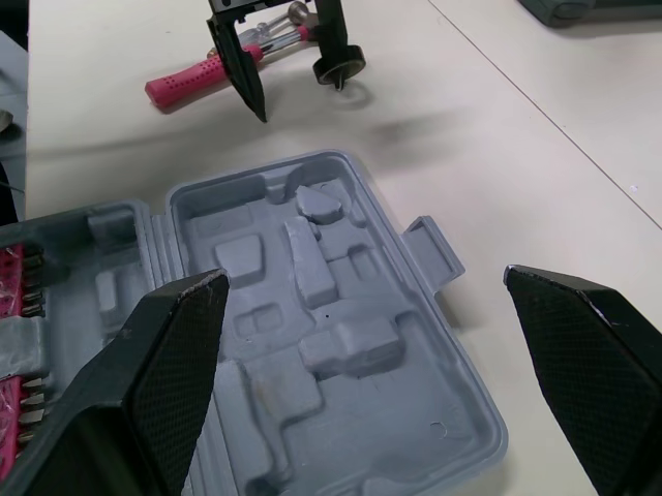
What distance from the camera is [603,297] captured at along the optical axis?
0.074 metres

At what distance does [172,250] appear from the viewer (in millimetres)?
226

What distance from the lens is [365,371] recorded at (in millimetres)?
197

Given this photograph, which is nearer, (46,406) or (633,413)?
(633,413)

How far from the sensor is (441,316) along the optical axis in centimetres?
20.5

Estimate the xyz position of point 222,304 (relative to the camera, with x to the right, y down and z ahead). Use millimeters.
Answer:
(-27, 14, 98)

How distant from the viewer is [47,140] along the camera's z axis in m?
0.293

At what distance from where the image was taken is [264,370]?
19.4 centimetres

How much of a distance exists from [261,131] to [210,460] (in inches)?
8.72

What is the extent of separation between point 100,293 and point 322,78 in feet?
0.723

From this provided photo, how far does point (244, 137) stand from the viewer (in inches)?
11.72

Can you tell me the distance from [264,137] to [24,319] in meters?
0.184

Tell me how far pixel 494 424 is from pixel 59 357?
0.682 feet

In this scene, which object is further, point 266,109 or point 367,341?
point 266,109

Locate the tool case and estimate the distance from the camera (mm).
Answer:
[310,434], 180 mm

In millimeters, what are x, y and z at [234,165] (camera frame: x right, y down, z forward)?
(-69, -57, 281)

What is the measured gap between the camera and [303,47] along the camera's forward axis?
0.365m

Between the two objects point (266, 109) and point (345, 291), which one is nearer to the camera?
point (345, 291)
